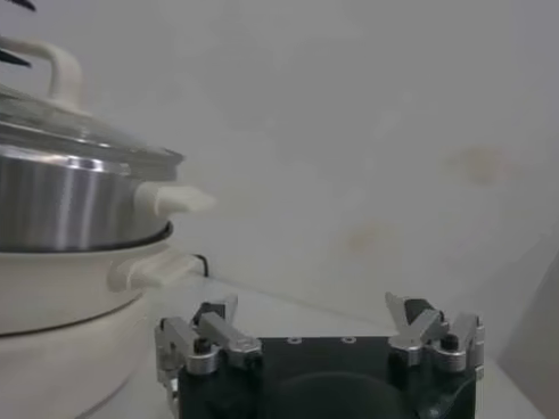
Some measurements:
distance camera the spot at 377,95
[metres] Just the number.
0.643
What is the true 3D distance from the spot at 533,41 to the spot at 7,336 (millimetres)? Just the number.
777
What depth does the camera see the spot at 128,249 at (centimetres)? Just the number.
28.6
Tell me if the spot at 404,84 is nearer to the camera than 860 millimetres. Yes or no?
yes
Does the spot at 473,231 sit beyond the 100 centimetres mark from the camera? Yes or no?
no
